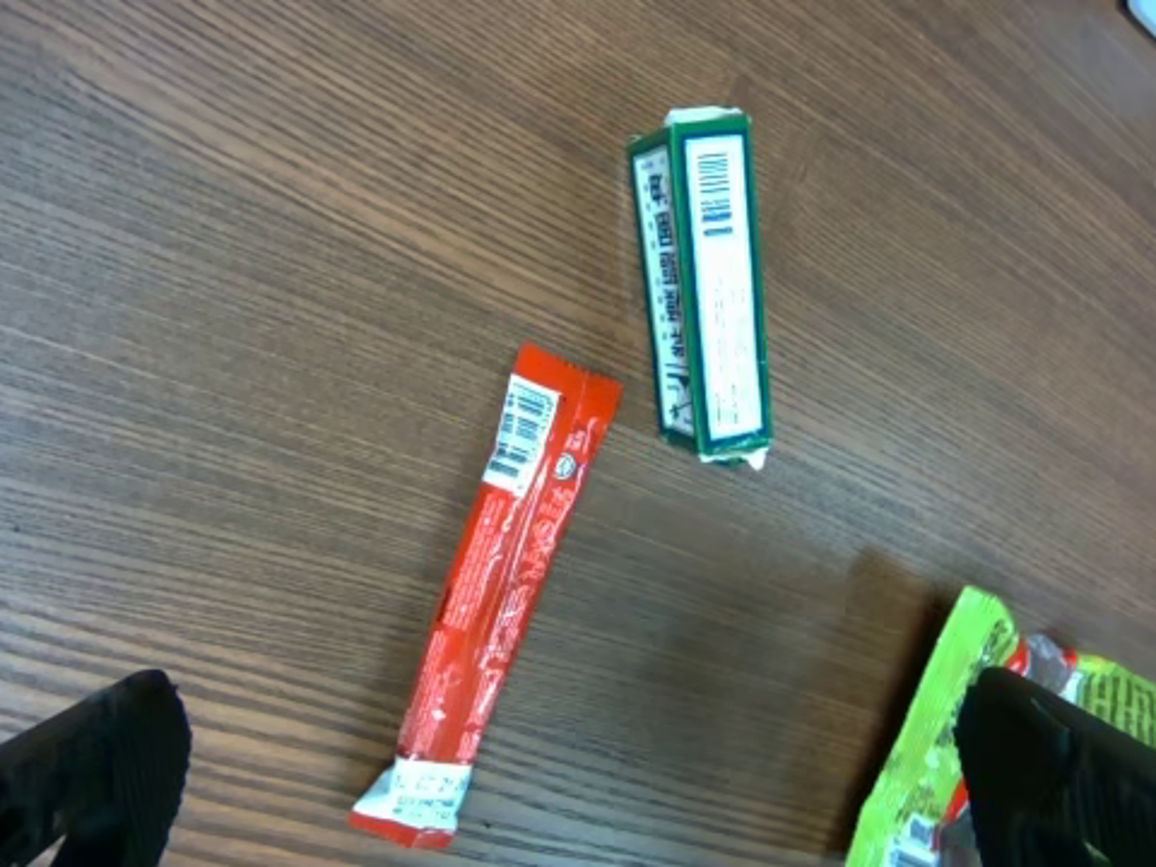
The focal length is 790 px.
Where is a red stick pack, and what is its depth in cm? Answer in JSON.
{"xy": [562, 398], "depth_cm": 23.8}
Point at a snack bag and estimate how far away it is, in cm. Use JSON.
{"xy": [916, 820], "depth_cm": 31.1}
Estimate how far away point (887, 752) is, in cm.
31.9
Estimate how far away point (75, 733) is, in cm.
7.6
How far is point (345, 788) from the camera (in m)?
0.237
